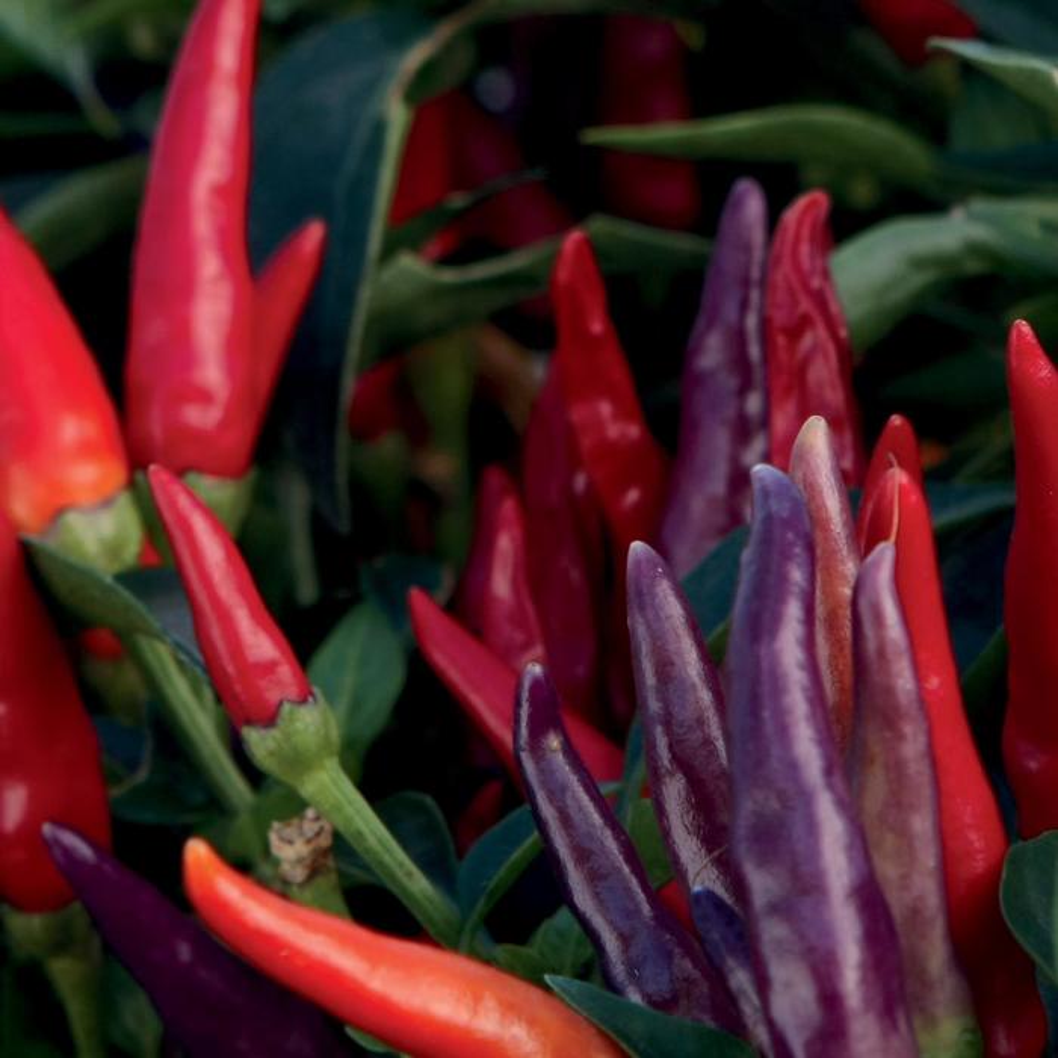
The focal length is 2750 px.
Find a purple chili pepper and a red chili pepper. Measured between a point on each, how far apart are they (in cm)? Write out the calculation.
Purple chili pepper: pixel (800, 812), depth ~ 21.0 cm
Red chili pepper: pixel (384, 975), depth ~ 22.1 cm
Offset across the image ~ 3.5 cm
Depth offset = 22.1 - 21.0 = 1.1 cm
Straight-line distance = sqrt(offset across the image**2 + depth offset**2) = sqrt(3.5**2 + 1.1**2) = 3.7 cm
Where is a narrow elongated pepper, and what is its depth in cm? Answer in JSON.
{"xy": [721, 389], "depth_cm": 29.4}
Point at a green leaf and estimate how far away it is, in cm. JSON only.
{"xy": [788, 142], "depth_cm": 32.3}
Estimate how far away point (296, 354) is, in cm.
32.3
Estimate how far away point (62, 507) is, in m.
0.280
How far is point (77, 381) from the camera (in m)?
0.286
